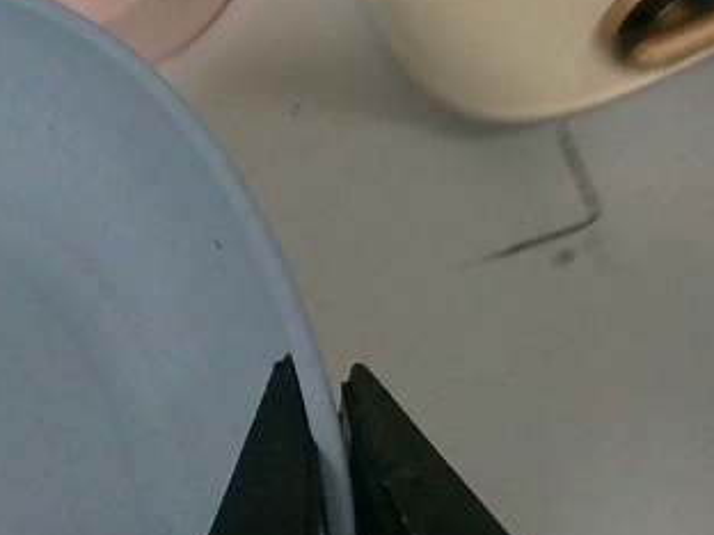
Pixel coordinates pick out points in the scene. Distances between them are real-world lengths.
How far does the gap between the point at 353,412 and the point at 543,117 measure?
9.13 inches

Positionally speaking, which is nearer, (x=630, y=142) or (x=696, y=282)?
(x=696, y=282)

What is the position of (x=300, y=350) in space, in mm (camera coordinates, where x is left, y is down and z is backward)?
(6, 8, -95)

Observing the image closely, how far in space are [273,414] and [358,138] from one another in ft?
0.810

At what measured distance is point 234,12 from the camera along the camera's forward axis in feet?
1.241

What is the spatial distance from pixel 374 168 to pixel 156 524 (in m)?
0.214

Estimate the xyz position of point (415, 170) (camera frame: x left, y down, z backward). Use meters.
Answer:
(-0.019, -0.033, -0.315)

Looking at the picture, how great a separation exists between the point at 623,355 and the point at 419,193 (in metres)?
0.083

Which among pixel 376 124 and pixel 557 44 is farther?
pixel 376 124

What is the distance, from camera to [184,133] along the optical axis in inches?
4.12

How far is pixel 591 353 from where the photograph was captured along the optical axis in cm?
27.3

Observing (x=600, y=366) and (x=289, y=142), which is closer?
(x=600, y=366)

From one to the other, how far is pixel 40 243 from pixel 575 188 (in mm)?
193

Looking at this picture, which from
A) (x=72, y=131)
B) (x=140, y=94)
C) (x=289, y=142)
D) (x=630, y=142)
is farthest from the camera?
(x=289, y=142)

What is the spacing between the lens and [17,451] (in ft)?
0.429

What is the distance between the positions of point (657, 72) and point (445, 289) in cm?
8.9

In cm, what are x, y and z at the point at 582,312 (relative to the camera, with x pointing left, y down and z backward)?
(-6.4, 1.2, -27.8)

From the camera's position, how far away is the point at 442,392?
283 mm

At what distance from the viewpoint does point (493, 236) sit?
0.296 metres

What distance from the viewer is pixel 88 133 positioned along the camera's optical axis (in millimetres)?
133

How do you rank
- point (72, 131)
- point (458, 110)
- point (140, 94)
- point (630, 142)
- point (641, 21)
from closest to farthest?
point (140, 94), point (72, 131), point (641, 21), point (630, 142), point (458, 110)

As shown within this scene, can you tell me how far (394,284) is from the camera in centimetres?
30.1

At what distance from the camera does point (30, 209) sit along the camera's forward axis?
0.463 feet
